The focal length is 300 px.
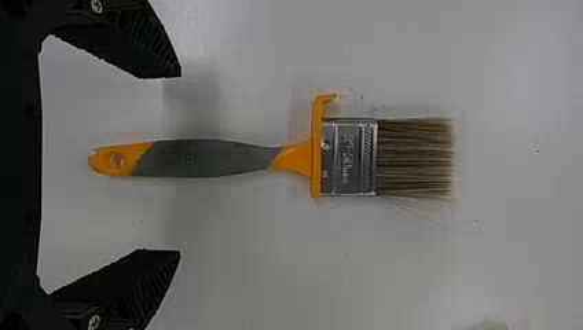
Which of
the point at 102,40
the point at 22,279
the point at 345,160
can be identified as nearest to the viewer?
the point at 22,279

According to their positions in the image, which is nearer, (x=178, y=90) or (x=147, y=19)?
(x=147, y=19)

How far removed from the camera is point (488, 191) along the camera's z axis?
0.203 meters

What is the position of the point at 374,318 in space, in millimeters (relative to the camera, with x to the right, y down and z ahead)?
(58, 108, 207)

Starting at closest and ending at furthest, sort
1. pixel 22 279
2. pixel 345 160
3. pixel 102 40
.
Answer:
1. pixel 22 279
2. pixel 102 40
3. pixel 345 160

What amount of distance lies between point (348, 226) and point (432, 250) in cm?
6.2

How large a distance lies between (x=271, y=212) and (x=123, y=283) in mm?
94

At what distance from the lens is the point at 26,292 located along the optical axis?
3.33 inches

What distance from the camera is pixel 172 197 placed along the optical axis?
0.641 ft

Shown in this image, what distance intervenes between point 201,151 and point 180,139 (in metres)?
0.023

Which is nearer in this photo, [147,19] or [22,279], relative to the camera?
[22,279]

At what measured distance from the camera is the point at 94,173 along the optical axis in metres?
0.192

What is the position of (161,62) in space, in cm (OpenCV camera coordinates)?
(-6.7, -5.2, 15.3)

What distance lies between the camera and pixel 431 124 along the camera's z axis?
18.7 centimetres

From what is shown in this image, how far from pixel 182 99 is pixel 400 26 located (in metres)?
0.149

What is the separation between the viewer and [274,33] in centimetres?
19.0

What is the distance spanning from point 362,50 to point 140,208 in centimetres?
17.8

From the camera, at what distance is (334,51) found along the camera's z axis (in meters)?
0.193

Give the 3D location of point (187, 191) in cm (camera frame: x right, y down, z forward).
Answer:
(-6.8, 1.9, 19.5)

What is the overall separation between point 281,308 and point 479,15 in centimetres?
23.6

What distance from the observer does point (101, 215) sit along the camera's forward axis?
0.637 feet

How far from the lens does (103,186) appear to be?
0.633 ft

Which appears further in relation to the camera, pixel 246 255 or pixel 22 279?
pixel 246 255
